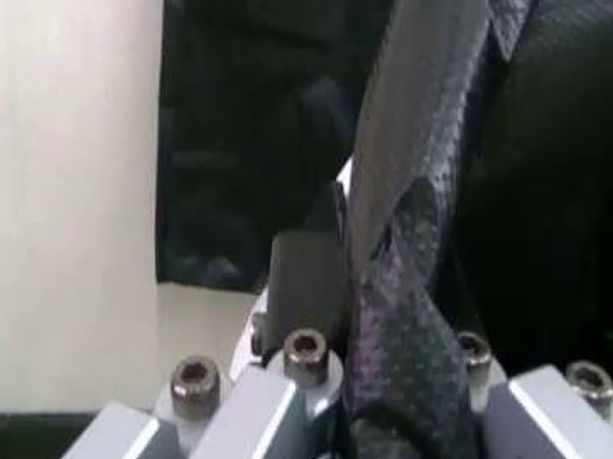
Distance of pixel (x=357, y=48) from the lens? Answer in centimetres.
About 41.1 cm.
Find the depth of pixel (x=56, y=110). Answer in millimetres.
About 421 mm.
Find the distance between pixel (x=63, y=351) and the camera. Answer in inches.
About 20.3 in.
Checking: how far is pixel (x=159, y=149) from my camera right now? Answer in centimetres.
About 42.7 cm.
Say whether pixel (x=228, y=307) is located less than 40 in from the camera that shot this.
Yes.
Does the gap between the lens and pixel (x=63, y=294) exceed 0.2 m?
Yes.
